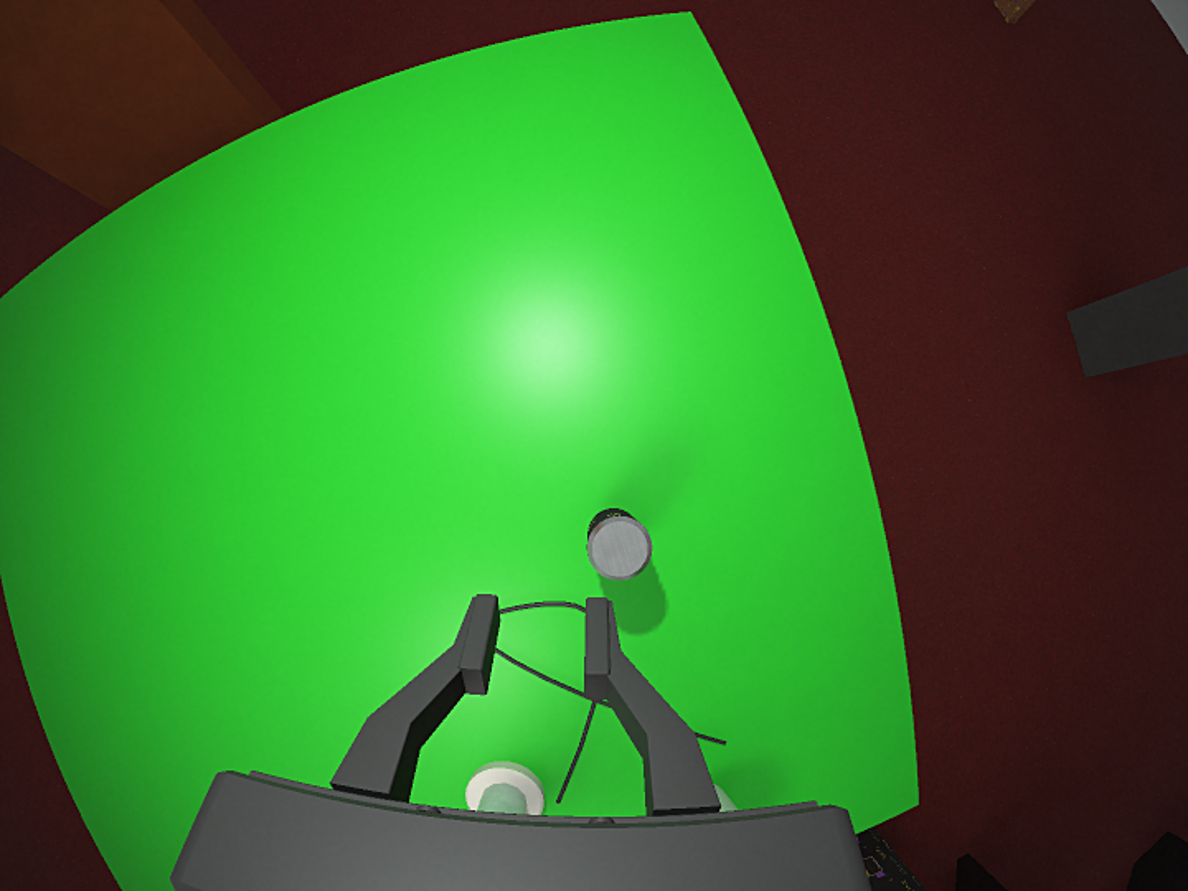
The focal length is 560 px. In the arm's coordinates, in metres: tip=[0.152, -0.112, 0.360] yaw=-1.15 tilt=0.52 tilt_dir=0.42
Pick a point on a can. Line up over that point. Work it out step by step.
Can: at (617, 545)
Going straight down, the gripper lands at: (576, 517)
Error right in the picture: about 0.037 m
Error up in the picture: about -0.012 m
Picture right, in the arm's axes = (cos(yaw), sin(yaw)) = (cos(-1.15), sin(-1.15)) = (0.408, -0.913)
Picture up, in the arm's axes = (-sin(yaw), cos(yaw)) = (0.913, 0.408)
Move = error right * picture right + error up * picture up = 0.037 * (0.408, -0.913) + (-0.012) * (0.913, 0.408) = (0.004, -0.039) m
Target = tip + move = (0.152, -0.112) + (0.004, -0.039) = (0.156, -0.151) m
Distance to move = sqrt(0.004^2 + (-0.039)^2) = 0.039 m
Lined up before the move (within 0.02 m)? 0.039 >= 0.02, so no
